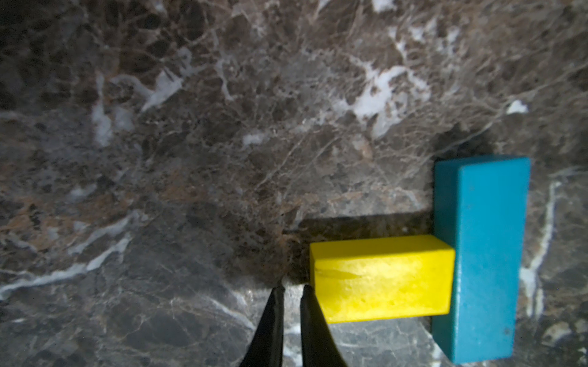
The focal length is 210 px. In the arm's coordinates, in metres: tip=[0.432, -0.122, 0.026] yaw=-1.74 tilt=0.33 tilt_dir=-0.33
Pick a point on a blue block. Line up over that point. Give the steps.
Blue block: pixel (480, 185)
Going straight down, the gripper lands at: (288, 284)
Error right in the image: about 0.076 m
Error up in the image: about 0.048 m
Image right, in the arm's axes = (cos(yaw), sin(yaw)) = (cos(-1.74), sin(-1.74)) = (-0.168, -0.986)
Image up, in the arm's axes = (-sin(yaw), cos(yaw)) = (0.986, -0.168)
Move = error right * image right + error up * image up = 0.076 * (-0.168, -0.986) + 0.048 * (0.986, -0.168) = (0.035, -0.083) m
Goal = tip + move = (0.432, -0.122) + (0.035, -0.083) = (0.467, -0.205) m
Length of the move = sqrt(0.035^2 + (-0.083)^2) = 0.090 m
Lined up before the move (within 0.02 m)? 0.090 >= 0.02, so no
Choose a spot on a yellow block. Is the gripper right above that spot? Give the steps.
Yellow block: pixel (380, 278)
Going straight down, the gripper lands at: (288, 284)
Error right in the image: about 0.039 m
Error up in the image: about 0.012 m
Image right, in the arm's axes = (cos(yaw), sin(yaw)) = (cos(-1.74), sin(-1.74)) = (-0.168, -0.986)
Image up, in the arm's axes = (-sin(yaw), cos(yaw)) = (0.986, -0.168)
Move = error right * image right + error up * image up = 0.039 * (-0.168, -0.986) + 0.012 * (0.986, -0.168) = (0.005, -0.040) m
Goal = tip + move = (0.432, -0.122) + (0.005, -0.040) = (0.437, -0.162) m
Length of the move = sqrt(0.005^2 + (-0.040)^2) = 0.040 m
Lined up (within 0.02 m)? 0.040 >= 0.02, so no
